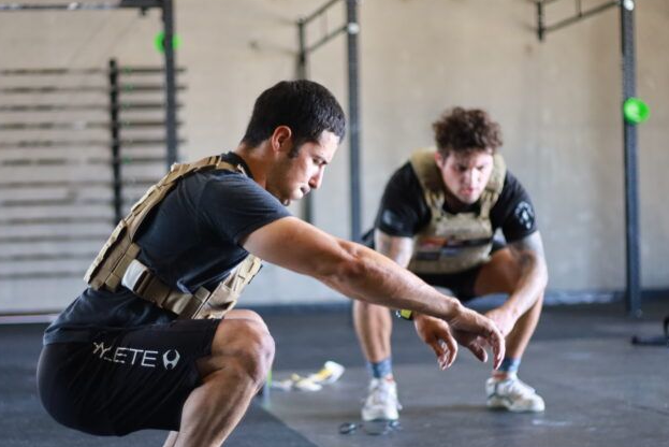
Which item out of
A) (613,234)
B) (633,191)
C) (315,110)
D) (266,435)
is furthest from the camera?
(613,234)

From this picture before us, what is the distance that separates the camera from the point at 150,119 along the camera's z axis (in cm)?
832

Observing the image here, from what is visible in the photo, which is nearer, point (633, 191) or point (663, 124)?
point (633, 191)

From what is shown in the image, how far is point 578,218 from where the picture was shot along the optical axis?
9.10 m

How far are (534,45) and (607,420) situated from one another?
19.2 ft

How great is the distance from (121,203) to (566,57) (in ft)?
12.5

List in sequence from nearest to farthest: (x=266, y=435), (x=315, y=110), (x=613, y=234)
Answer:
1. (x=315, y=110)
2. (x=266, y=435)
3. (x=613, y=234)

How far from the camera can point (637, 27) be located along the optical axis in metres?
9.19

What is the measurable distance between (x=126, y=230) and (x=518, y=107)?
7.12 m

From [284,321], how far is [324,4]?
2531mm

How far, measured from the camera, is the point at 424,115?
887 cm

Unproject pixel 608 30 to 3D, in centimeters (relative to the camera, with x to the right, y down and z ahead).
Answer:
(226, -159, 913)

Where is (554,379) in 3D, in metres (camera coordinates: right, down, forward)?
(0.94, 0.67, 4.66)

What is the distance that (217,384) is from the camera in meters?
2.15

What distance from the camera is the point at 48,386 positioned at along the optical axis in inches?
89.0

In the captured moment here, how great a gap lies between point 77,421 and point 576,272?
724 centimetres

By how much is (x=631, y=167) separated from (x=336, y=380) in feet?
11.9

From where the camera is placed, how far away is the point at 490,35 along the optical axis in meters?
8.98

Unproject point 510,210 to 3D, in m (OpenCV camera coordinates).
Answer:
(0.60, -0.05, 3.78)

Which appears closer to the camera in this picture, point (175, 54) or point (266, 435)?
point (266, 435)

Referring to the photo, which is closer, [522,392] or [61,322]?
[61,322]

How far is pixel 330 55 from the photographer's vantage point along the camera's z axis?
8693 millimetres

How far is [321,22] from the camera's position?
8668 mm
